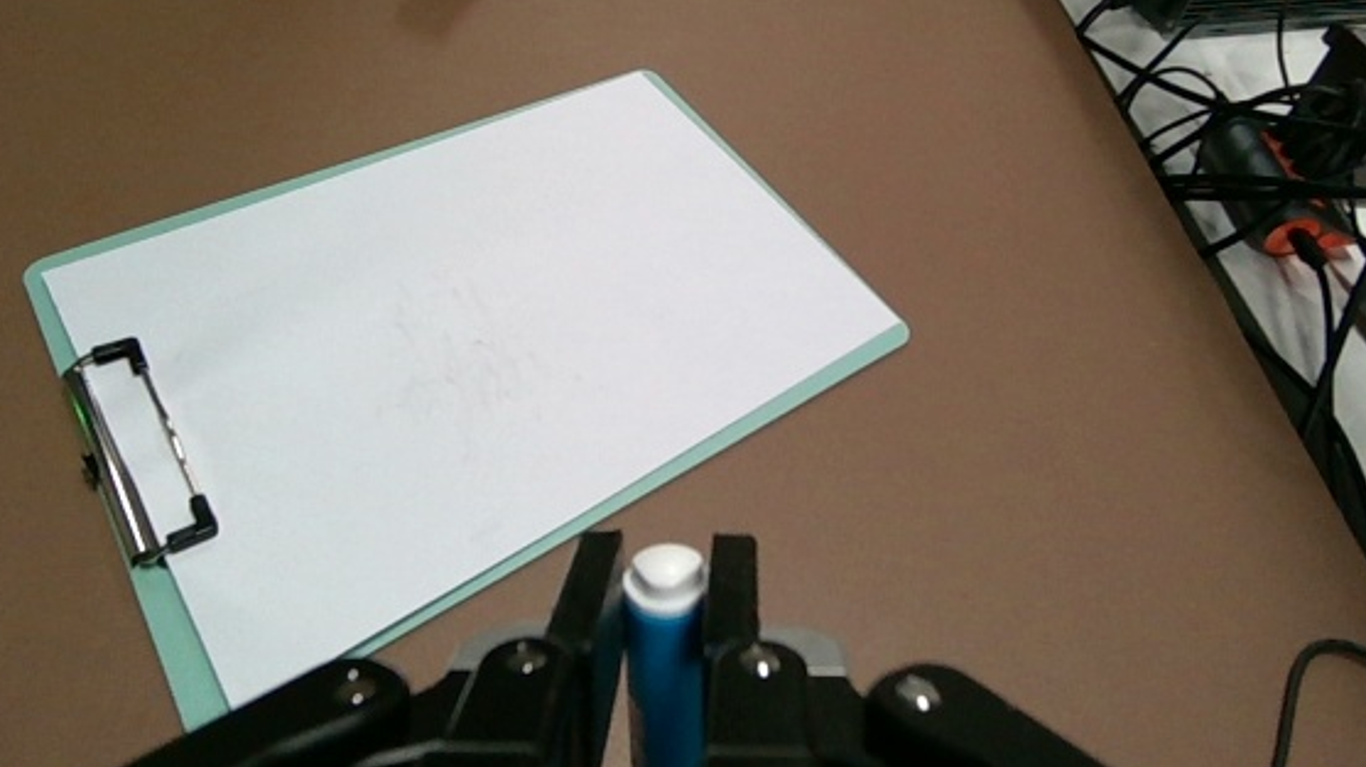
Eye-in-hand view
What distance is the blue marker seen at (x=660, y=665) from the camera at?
15.4 centimeters

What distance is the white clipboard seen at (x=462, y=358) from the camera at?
38.8 centimeters

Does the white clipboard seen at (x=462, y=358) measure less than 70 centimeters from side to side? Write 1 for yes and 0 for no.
1

